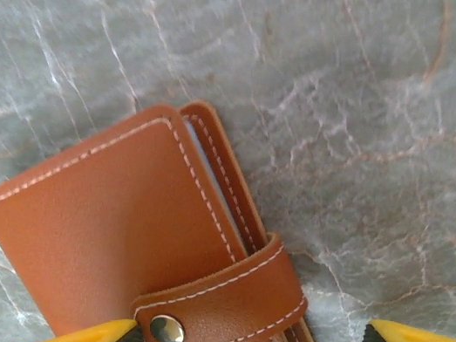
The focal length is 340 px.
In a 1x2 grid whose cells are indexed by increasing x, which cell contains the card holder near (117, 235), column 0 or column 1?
Column 0.
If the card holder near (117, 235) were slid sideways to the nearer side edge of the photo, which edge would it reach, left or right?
Left.
